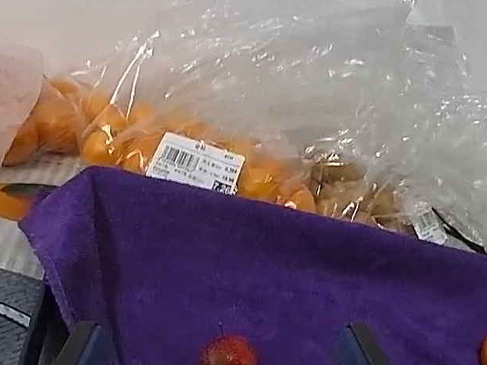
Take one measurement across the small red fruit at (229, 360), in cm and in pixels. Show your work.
Real span ~ 2.3 cm
Edges: (201, 359), (257, 361)
Apparent span = sqrt((257 - 201)**2 + (361 - 359)**2) = 56 px
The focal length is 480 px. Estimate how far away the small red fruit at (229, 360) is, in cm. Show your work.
Depth = focal length * real span / apparent span = 480 * 2.3 / 56 = 19.7 cm
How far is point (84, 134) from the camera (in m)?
0.318
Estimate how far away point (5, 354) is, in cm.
17.7
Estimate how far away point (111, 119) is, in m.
0.319
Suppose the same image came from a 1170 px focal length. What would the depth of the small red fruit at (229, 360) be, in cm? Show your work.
Depth = focal length * real span / apparent span = 1170 * 2.3 / 56 = 48.1 cm
